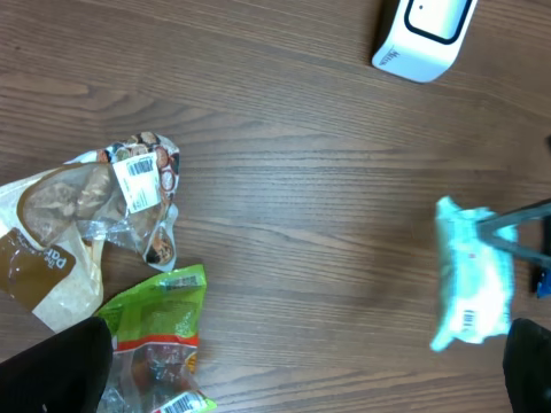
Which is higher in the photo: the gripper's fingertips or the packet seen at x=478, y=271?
the packet seen at x=478, y=271
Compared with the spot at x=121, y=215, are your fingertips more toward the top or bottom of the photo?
bottom
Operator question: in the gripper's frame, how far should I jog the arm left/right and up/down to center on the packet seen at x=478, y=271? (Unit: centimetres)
right 15.1 centimetres, then down 11.7 centimetres
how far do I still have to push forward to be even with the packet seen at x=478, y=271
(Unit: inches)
about 7.5 inches
